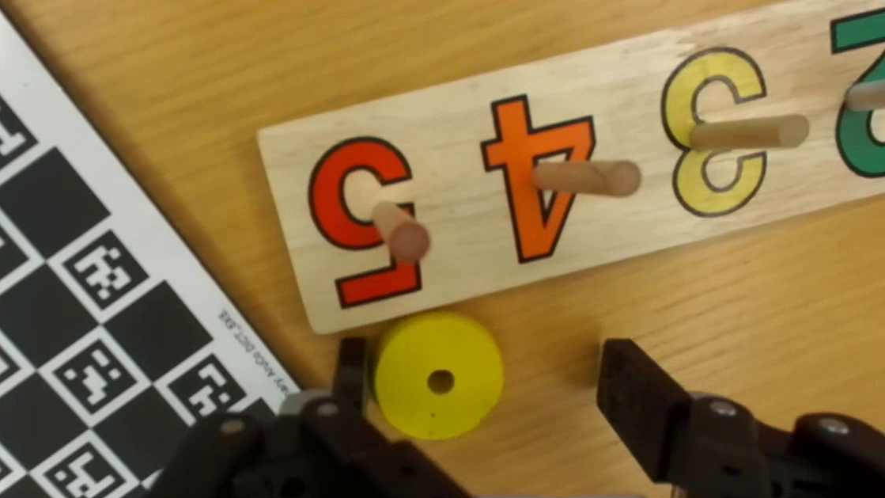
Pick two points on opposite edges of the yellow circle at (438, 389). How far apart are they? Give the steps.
True span: about 3.6 cm
Edges: (438, 312), (438, 440)
Span in pixels = 440 - 312 = 128 px
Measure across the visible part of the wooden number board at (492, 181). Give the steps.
True span: about 14.5 cm
Edges: (283, 234), (843, 94)
Span in pixels = sqrt((843 - 283)^2 + (234 - 94)^2) = 577 px
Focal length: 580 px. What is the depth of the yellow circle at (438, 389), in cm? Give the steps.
Distance = focal length * true span / span in pixels = 580 * 3.6 / 128 = 16.3 cm
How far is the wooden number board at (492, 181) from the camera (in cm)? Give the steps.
Distance = focal length * true span / span in pixels = 580 * 14.5 / 577 = 14.6 cm
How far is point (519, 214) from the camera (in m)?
0.147
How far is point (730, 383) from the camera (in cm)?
17.7
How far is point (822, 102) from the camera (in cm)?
14.7
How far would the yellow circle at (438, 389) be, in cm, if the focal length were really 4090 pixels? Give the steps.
Distance = focal length * true span / span in pixels = 4090 * 3.6 / 128 = 115.0 cm
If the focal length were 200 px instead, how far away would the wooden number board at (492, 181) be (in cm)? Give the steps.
Distance = focal length * true span / span in pixels = 200 * 14.5 / 577 = 5.0 cm
